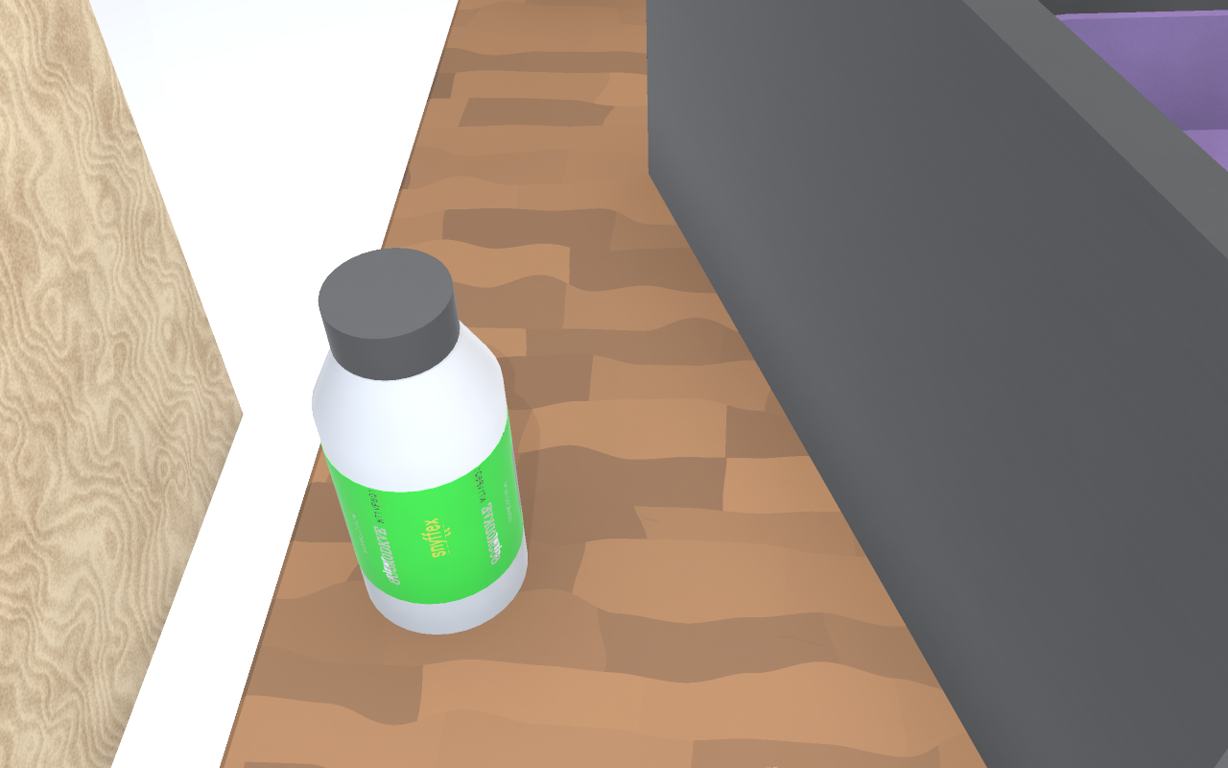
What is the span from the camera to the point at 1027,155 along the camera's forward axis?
22.2 cm

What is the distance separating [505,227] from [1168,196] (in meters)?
0.29

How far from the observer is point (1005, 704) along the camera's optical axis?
287 mm

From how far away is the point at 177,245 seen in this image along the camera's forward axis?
3.468 feet

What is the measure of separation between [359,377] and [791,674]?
0.452 ft

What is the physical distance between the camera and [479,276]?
0.44 metres

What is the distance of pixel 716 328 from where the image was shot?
1.362 ft

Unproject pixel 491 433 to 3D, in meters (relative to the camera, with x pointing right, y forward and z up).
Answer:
(-0.029, 0.296, -0.012)

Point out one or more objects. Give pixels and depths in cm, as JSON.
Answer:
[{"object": "bottle", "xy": [418, 444], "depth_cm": 28.3}]

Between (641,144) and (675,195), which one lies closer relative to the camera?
(675,195)

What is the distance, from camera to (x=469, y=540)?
0.31 meters

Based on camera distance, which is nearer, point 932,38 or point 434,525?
point 932,38

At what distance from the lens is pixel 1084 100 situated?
0.678 ft

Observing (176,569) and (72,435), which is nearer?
(72,435)

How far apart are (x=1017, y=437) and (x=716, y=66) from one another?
16.7 centimetres

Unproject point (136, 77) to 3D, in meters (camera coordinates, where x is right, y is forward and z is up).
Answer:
(-0.632, 1.641, 0.406)

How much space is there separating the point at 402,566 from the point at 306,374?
3.202 ft

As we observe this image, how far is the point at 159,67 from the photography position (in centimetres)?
165.5
